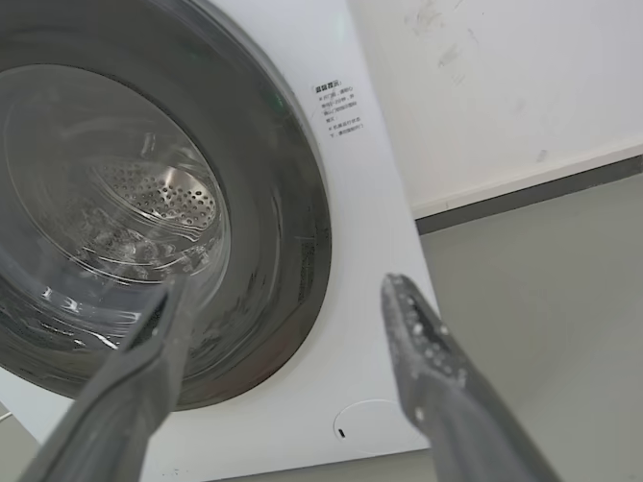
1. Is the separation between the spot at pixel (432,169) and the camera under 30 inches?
No
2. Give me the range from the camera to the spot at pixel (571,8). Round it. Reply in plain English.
The estimated depth of the spot at pixel (571,8) from the camera is 36 inches.
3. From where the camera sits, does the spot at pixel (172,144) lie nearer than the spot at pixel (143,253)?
Yes
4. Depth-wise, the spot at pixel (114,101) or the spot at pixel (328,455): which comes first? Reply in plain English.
Between the spot at pixel (114,101) and the spot at pixel (328,455), the one more in the foreground is the spot at pixel (114,101).
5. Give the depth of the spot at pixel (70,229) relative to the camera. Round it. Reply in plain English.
From where the picture was taken, the spot at pixel (70,229) is about 21 inches away.
